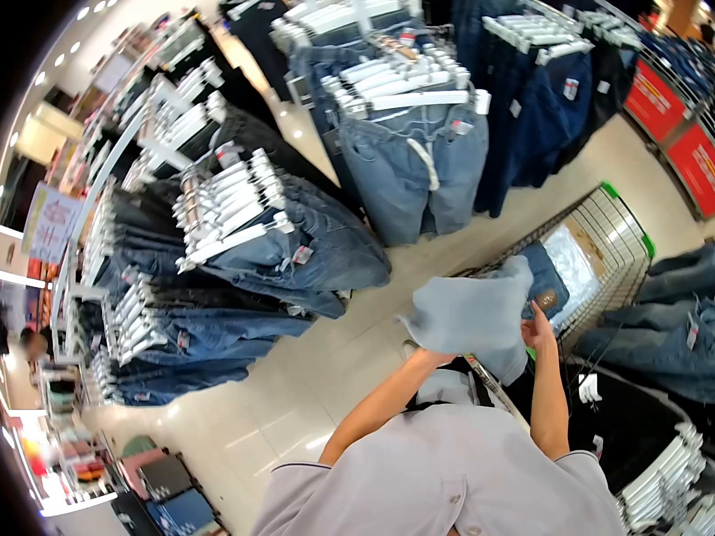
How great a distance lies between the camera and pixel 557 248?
3.062 ft

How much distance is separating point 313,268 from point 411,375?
537mm

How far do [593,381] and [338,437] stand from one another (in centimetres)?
84.6

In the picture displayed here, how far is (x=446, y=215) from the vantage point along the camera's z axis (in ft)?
4.077

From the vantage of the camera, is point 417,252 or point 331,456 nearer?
point 331,456

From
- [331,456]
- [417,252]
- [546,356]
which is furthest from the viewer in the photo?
[417,252]

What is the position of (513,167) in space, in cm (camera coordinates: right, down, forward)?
(71.1, -49.0, 107.2)

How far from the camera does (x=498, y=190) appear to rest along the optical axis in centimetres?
124.4

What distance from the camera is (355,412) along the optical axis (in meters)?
0.401

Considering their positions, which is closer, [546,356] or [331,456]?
[331,456]

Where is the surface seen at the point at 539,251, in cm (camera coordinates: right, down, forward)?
(69.3, -7.4, 88.4)

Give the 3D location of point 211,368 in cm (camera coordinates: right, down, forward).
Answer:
(-84.0, 53.6, 130.2)

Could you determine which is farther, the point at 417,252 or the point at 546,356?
the point at 417,252

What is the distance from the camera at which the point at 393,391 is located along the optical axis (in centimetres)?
38.2

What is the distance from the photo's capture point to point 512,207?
1.452m

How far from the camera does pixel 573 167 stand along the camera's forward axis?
4.301ft

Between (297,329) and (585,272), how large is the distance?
5.000 ft

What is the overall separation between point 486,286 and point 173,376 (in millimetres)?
1352

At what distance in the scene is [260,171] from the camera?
55.9cm

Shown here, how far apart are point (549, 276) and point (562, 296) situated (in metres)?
0.104

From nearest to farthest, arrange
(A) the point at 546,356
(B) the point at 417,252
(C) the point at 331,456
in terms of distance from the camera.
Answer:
(C) the point at 331,456, (A) the point at 546,356, (B) the point at 417,252

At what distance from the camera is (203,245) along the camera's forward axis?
55.4 centimetres

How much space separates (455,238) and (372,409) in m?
1.291
